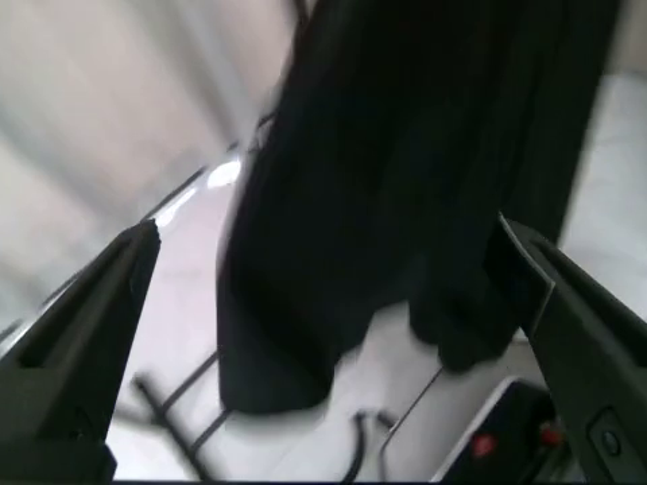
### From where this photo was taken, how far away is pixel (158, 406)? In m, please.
approx. 1.111 m

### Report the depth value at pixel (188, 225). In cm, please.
approx. 145.1 cm

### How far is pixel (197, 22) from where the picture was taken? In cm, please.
approx. 120.7 cm

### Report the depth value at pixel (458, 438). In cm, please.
approx. 74.6 cm

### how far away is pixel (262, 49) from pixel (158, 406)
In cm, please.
approx. 115.4 cm

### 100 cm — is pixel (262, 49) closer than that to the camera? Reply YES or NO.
NO

